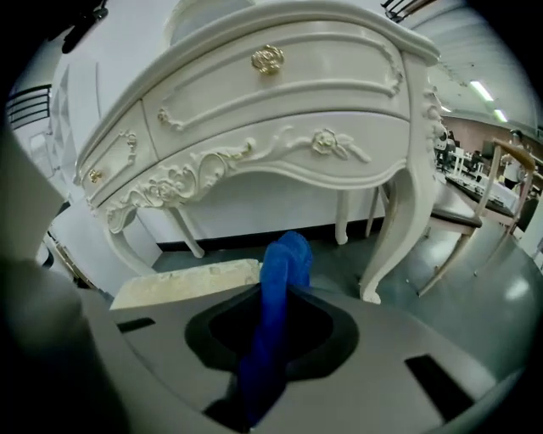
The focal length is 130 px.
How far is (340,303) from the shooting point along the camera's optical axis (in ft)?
0.213

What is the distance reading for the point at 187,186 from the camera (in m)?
0.176

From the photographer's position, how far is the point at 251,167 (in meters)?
0.154

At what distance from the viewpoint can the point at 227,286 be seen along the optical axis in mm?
156

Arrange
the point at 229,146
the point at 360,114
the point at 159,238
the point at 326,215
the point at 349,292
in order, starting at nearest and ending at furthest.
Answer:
1. the point at 360,114
2. the point at 229,146
3. the point at 349,292
4. the point at 326,215
5. the point at 159,238

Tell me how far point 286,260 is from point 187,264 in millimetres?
990

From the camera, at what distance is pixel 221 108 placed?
11.7cm

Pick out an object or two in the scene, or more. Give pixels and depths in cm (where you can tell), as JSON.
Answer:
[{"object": "blue fabric", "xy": [276, 296], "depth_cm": 9.0}, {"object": "curved counter leg", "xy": [407, 229]}]

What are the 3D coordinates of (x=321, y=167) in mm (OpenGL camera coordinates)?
(55, 62, -138)

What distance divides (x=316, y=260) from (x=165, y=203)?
0.679 metres

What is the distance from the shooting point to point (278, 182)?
0.608 meters

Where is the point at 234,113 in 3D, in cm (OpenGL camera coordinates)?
(-4.5, 12.4, -12.0)

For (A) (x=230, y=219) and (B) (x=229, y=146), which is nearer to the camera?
(B) (x=229, y=146)

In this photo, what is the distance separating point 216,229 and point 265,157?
74.4 centimetres

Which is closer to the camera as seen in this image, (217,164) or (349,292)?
(217,164)

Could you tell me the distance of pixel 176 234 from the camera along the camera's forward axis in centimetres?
84.3

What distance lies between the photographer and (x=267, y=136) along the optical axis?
0.130 m

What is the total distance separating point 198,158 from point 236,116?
0.253ft
